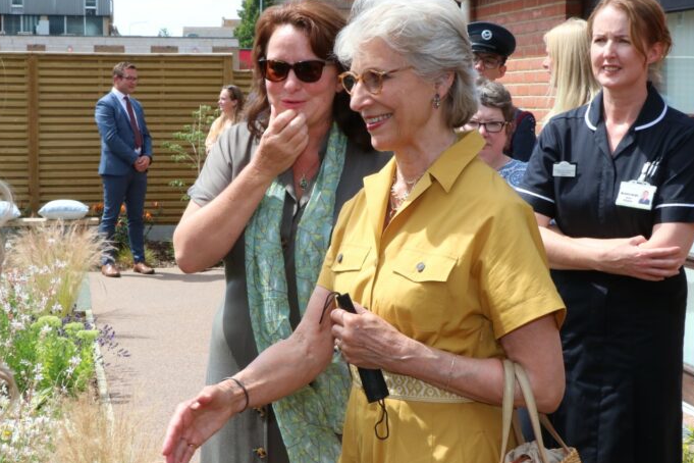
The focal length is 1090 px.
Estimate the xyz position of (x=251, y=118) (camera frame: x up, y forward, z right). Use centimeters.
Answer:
(35, 340, -30)

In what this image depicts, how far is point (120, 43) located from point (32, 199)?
121ft

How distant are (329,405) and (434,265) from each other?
0.79 metres

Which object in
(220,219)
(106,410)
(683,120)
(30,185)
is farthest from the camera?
(30,185)

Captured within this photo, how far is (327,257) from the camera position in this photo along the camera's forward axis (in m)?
2.93

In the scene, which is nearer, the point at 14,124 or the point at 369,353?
the point at 369,353

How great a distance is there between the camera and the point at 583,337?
4.02m

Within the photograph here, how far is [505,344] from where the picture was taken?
2.57m

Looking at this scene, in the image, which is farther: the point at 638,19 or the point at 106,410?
the point at 106,410

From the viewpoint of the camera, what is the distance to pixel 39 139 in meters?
16.9

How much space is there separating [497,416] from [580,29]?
264cm

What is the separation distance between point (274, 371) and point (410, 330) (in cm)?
43

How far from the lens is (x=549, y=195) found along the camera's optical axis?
4.21 meters

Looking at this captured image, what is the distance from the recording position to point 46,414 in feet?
19.1

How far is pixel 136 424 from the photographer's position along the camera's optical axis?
4.95 m

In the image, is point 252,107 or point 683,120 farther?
point 683,120

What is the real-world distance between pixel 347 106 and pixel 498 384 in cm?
115

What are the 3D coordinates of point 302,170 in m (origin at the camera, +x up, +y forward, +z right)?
(0.19, 3.34, -0.14)

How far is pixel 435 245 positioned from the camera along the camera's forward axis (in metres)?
2.59

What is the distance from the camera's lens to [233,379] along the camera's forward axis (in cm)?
283

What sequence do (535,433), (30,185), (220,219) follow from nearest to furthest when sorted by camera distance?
1. (535,433)
2. (220,219)
3. (30,185)

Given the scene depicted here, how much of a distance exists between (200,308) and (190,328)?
1074 millimetres

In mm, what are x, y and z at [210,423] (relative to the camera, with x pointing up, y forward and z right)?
(-488, 2778, -347)
